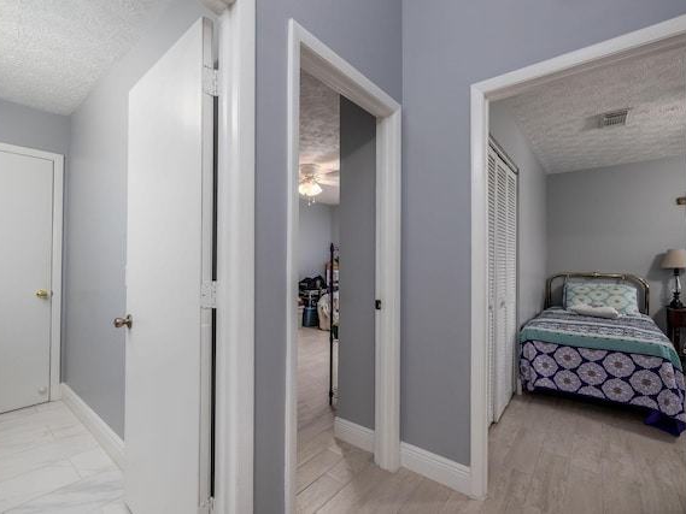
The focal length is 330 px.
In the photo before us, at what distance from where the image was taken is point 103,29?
184 centimetres

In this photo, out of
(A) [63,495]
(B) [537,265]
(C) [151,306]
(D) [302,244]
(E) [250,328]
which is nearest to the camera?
(E) [250,328]

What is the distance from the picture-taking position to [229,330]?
110 cm

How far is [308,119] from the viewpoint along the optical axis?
10.5 feet

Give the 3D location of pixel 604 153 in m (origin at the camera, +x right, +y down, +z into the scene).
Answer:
(3.26, -1.30, 4.26)

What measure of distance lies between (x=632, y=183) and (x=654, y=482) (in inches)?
164

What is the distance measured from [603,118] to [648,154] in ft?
5.90

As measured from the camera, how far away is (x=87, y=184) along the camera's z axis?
2455 millimetres

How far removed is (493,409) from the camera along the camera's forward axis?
2546mm

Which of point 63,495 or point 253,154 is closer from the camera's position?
point 253,154

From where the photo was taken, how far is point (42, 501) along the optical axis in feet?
5.39

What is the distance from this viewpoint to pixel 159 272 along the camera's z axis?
4.40 ft

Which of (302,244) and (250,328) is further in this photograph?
(302,244)

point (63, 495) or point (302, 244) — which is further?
point (302, 244)

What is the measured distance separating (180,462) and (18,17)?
7.94 ft

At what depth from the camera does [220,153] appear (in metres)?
1.13

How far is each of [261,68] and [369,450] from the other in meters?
2.19

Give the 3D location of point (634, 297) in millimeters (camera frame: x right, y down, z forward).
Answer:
(3522, 497, 4137)

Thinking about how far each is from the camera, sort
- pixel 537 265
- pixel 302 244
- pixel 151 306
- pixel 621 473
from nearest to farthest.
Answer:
pixel 151 306 < pixel 621 473 < pixel 537 265 < pixel 302 244

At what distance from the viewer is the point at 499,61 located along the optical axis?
1.71 meters

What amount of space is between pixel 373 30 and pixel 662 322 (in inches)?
209

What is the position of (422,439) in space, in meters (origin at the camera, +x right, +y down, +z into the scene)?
(0.45, 1.05, 1.92)

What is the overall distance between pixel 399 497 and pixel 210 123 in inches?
76.7
